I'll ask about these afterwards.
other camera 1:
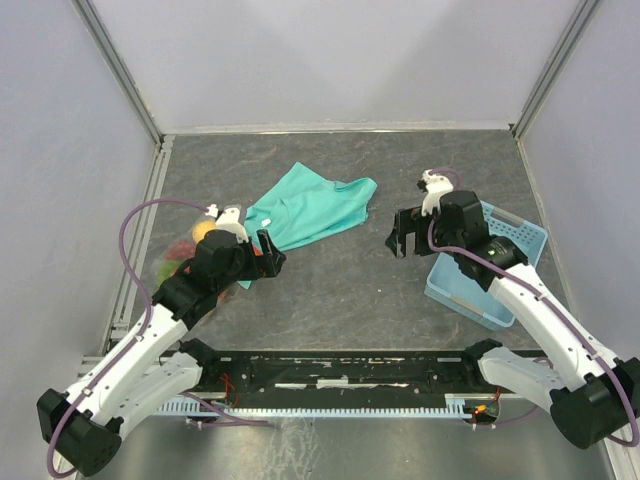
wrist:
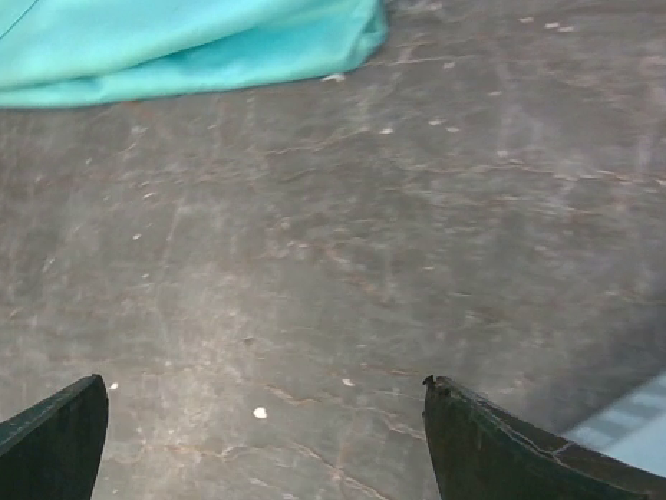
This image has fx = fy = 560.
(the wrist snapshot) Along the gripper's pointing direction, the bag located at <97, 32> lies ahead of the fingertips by 27.4 cm.
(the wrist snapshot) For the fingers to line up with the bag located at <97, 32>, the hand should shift 10.3 cm to the left.
